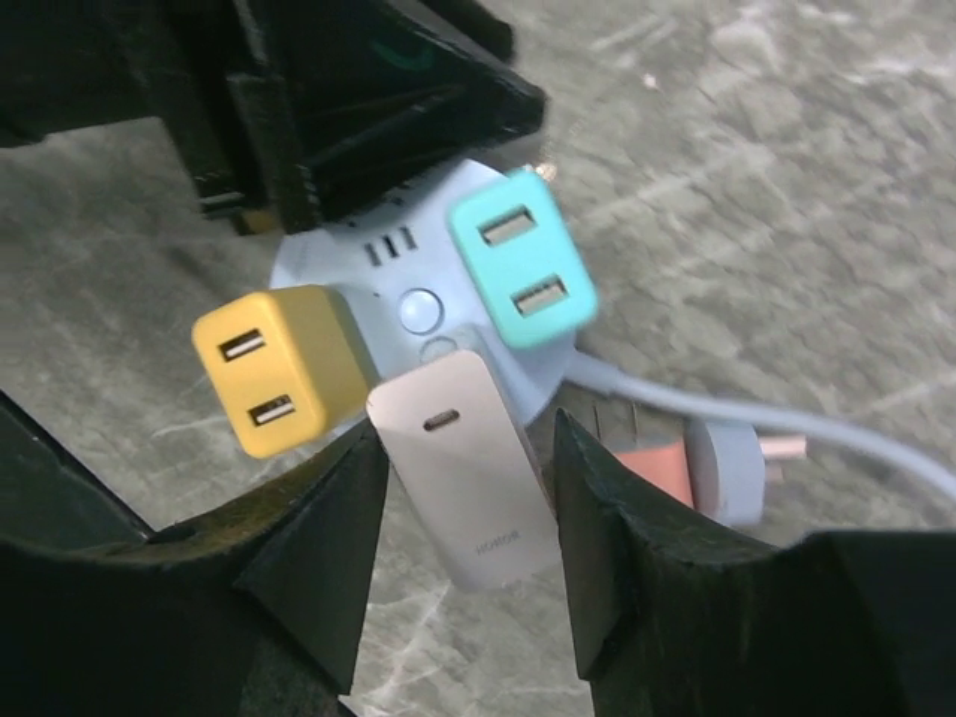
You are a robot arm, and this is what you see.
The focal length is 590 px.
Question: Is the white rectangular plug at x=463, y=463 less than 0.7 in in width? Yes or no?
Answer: no

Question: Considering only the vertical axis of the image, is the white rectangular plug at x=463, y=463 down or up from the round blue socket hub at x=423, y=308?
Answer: down

